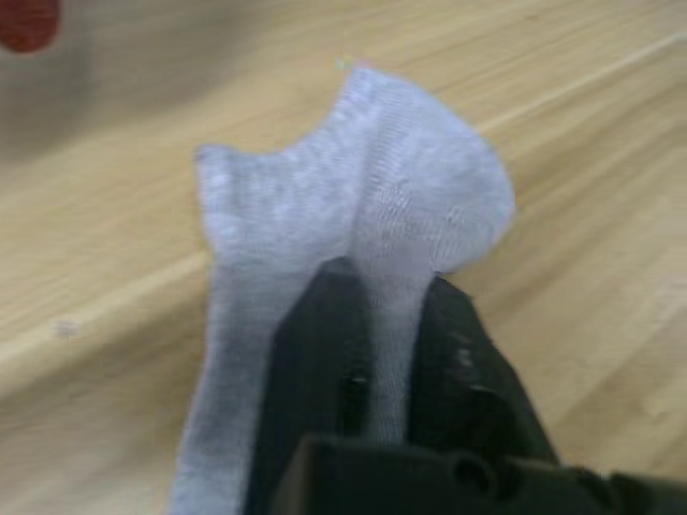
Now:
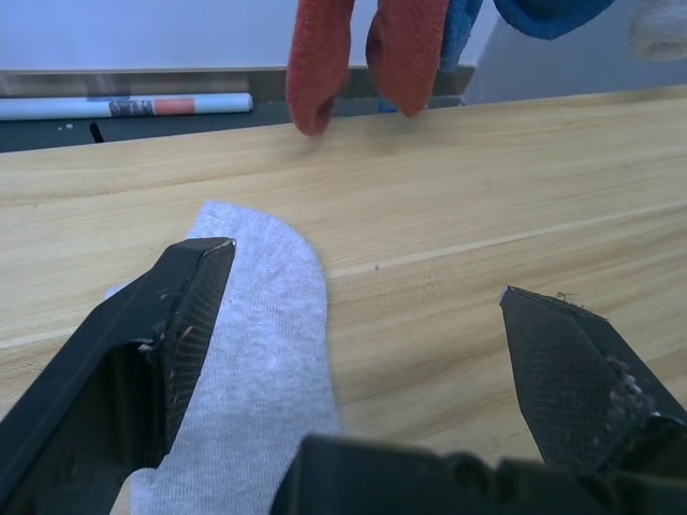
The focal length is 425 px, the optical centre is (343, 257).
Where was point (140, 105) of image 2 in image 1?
out of view
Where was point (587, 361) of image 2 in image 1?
on the gripper
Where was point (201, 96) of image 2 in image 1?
out of view
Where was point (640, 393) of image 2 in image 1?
on the gripper
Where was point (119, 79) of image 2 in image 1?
out of view
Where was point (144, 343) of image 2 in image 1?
on the gripper
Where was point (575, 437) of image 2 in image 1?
on the gripper
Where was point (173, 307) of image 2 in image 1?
on the gripper
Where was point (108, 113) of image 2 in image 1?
out of view
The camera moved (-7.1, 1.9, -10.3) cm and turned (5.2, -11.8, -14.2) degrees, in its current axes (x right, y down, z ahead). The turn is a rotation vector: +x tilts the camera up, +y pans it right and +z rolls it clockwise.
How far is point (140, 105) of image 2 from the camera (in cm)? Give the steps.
Same point in image 1: out of view, so can't triangulate
Depth ≈ 97.1 cm
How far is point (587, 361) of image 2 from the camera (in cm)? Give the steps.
Same point in image 1: it moves with the camera, so can't triangulate
Depth ≈ 7.2 cm
